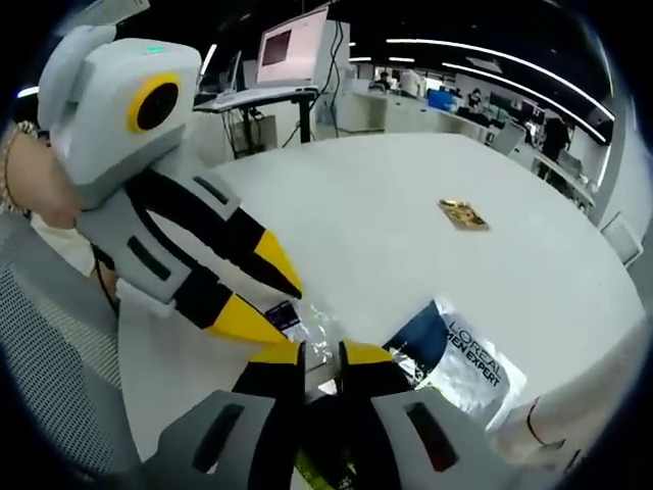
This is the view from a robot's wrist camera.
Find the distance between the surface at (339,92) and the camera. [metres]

2.929

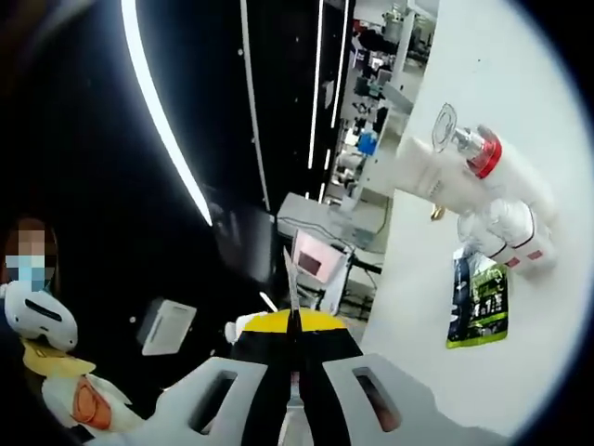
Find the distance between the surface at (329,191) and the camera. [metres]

5.892

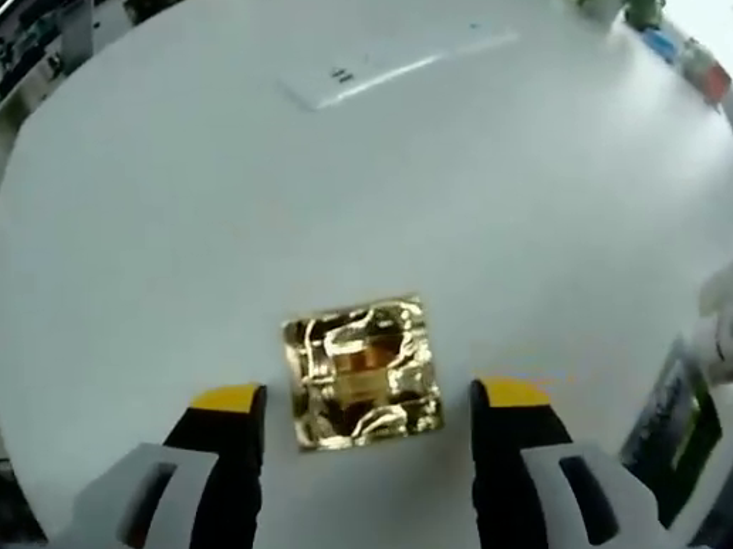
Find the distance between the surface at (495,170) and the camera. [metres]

0.168

